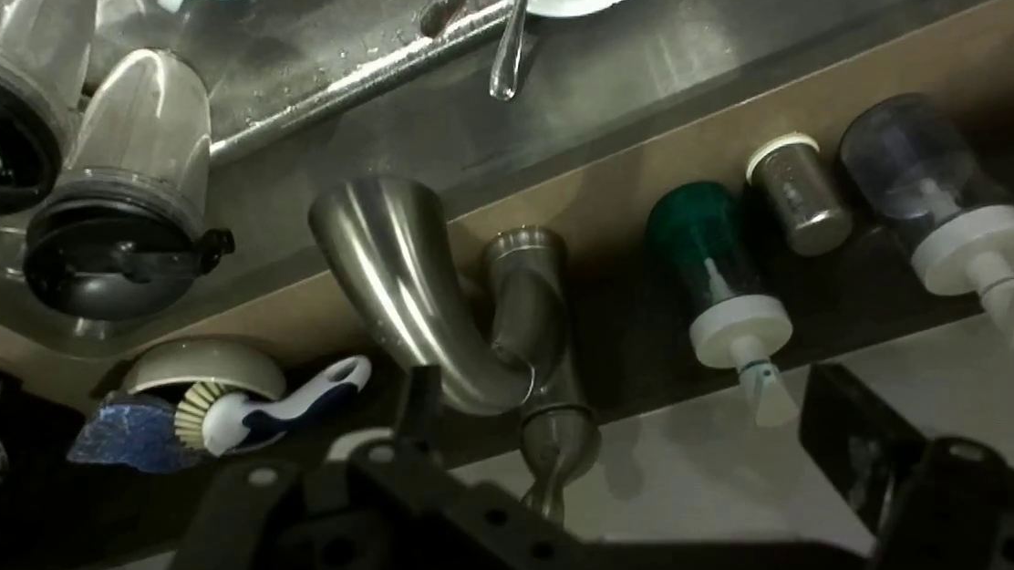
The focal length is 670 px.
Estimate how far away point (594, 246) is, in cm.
49.4
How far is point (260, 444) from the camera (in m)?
0.594
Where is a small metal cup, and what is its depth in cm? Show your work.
Location: (798, 195)
Edge pixels: (771, 141), (825, 252)
Span in the image = √((825 − 771)² + (252 − 141)²) = 123 px
Real span ≈ 8.1 cm
Distance from the camera = focal length × real span ÷ span in the image = 670 × 8.1 ÷ 123 = 44.1 cm
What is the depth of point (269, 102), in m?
0.560
